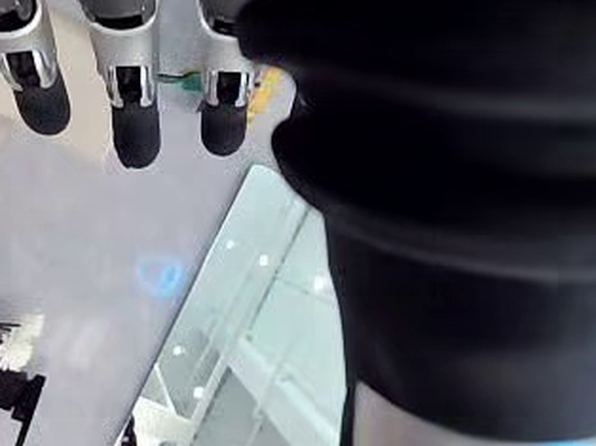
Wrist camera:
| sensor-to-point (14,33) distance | 11.7 centimeters |
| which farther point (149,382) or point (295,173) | point (149,382) |
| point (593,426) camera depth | 7.8 centimeters |
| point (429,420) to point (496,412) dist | 0.8 centimeters |
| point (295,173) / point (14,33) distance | 8.3 centimeters |
